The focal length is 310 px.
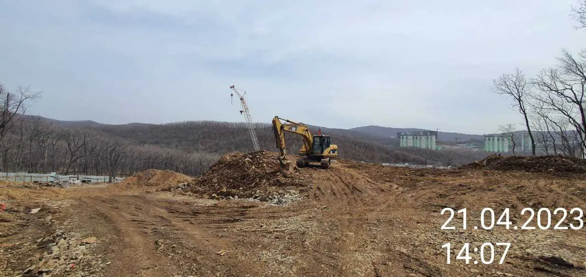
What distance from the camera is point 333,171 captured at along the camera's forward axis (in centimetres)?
1936

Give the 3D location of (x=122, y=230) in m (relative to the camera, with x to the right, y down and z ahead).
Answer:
(-4.58, 2.48, 8.24)

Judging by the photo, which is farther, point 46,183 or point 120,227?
point 46,183

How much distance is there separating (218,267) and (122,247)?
2.74m

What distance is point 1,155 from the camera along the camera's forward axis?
3659 centimetres

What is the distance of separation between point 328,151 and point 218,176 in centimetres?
749

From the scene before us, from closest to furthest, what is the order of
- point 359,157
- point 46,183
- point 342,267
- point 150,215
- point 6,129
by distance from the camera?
1. point 342,267
2. point 150,215
3. point 46,183
4. point 6,129
5. point 359,157

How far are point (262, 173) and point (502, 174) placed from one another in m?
13.1

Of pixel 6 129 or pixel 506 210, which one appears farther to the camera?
pixel 6 129

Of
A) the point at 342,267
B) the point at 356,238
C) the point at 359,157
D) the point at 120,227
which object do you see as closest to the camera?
the point at 342,267

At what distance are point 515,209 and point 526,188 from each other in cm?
409

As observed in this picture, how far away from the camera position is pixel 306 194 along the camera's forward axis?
42.3 ft

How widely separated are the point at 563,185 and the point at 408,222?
9398 mm

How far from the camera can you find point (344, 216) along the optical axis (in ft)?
30.3

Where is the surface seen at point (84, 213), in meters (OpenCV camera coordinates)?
(-7.32, 2.63, 10.77)

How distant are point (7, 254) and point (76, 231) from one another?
58.1 inches

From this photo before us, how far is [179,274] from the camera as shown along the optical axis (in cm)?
527

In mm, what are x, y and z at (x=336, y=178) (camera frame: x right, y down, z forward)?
(2342, 2168, 16594)

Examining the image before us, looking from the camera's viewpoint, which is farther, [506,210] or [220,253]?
[506,210]

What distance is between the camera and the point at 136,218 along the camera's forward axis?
995 cm

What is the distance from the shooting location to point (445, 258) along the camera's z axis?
5.67 m

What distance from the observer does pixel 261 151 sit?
20.8 metres

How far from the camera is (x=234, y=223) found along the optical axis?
29.1 ft
